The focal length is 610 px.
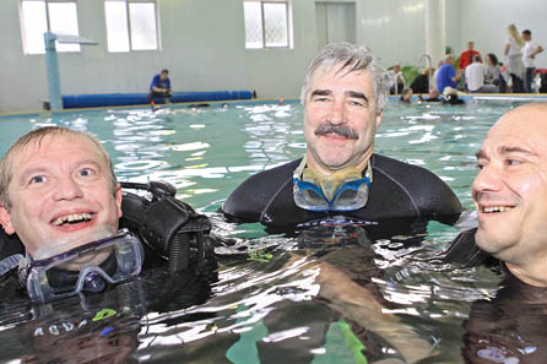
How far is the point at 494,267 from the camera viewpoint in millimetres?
2393

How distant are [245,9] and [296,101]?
4.35 metres

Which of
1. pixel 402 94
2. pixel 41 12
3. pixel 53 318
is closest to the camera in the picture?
pixel 53 318

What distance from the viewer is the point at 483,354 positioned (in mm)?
1739

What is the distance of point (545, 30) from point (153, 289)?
65.6ft

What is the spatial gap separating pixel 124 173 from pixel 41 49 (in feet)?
47.8

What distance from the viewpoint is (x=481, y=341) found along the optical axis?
6.01ft

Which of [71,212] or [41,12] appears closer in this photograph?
[71,212]

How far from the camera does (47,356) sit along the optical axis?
1956mm

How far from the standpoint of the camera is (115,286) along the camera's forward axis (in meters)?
2.45

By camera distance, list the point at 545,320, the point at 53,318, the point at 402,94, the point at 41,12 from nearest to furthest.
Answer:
the point at 545,320 → the point at 53,318 → the point at 402,94 → the point at 41,12

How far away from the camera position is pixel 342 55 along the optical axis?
3177 millimetres

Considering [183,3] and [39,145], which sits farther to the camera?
[183,3]

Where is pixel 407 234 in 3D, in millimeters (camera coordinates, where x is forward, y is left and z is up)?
(3164, -710, -279)

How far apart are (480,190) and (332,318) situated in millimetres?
675

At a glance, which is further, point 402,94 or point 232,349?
point 402,94

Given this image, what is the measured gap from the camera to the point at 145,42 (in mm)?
20481

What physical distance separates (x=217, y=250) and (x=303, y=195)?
609 mm

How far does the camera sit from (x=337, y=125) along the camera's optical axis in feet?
10.1

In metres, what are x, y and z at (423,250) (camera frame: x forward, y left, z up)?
(2.88, -0.72, -0.33)

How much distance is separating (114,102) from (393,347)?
18.0 m

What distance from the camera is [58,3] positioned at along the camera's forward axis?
19.4m

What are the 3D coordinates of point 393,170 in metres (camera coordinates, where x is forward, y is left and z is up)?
(3.43, -0.68, 0.06)
